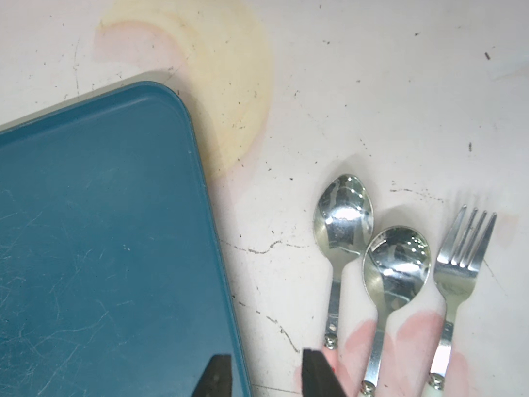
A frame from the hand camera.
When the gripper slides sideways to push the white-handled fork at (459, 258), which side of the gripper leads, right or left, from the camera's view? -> right
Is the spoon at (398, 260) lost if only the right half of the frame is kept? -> no
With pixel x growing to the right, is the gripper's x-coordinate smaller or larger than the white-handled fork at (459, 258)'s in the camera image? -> smaller
